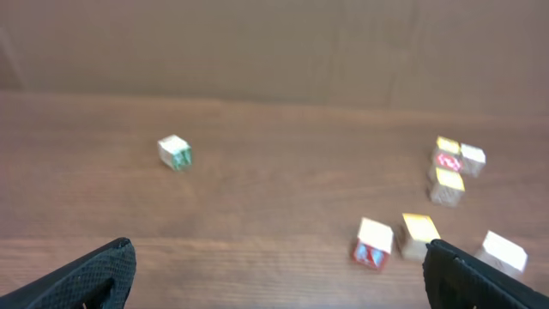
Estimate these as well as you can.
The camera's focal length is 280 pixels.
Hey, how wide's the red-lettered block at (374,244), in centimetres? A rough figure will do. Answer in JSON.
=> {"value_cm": 3}
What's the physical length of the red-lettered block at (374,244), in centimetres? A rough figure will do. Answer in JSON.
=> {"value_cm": 4}
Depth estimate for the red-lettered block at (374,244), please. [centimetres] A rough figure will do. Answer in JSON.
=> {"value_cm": 26}
